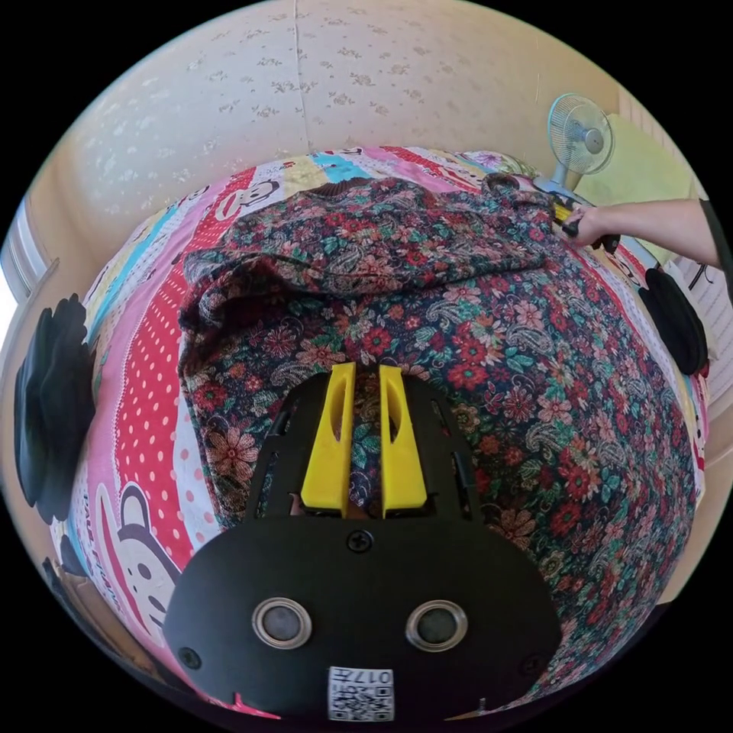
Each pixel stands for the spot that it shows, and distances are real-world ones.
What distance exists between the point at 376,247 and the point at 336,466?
0.731 ft

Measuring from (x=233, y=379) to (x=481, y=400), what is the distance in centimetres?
19.7

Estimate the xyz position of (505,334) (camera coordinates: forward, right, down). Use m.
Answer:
(0.175, 0.126, -0.037)

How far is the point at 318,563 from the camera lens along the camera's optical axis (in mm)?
40

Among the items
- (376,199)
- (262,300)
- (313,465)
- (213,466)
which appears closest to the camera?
(313,465)

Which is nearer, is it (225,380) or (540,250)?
(225,380)

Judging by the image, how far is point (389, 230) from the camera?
22.7 cm

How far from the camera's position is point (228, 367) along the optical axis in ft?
0.530

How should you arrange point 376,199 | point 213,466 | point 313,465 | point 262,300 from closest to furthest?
point 313,465
point 213,466
point 262,300
point 376,199

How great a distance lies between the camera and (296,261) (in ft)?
0.499

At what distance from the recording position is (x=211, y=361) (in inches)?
6.31

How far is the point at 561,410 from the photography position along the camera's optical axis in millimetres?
138

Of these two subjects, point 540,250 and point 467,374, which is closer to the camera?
point 467,374

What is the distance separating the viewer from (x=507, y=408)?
14.3 cm

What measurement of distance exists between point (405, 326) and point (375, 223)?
0.515 feet

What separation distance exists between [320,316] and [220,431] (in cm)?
13.2

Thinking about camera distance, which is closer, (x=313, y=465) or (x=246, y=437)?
(x=313, y=465)

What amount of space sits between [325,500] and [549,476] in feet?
0.517

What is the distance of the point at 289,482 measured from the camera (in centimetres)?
6.5

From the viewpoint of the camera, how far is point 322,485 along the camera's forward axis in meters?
0.065

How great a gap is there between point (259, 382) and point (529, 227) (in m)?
0.444

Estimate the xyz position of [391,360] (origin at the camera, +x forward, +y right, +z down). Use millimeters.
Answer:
(168, 17, -11)

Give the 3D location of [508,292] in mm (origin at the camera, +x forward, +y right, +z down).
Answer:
(198, 153, -91)
